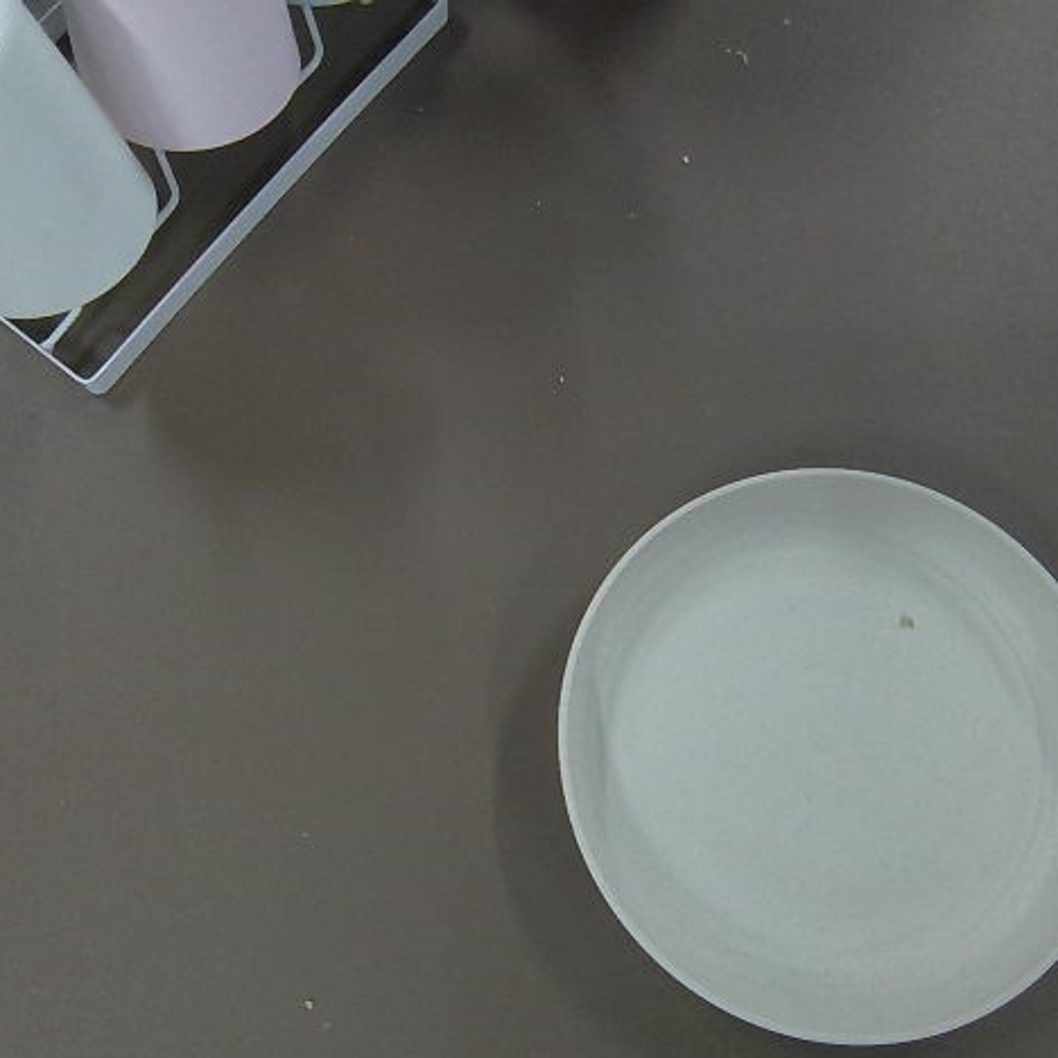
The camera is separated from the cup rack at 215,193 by 0.439 m.
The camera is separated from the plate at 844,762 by 0.390 m.
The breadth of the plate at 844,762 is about 0.203 m.
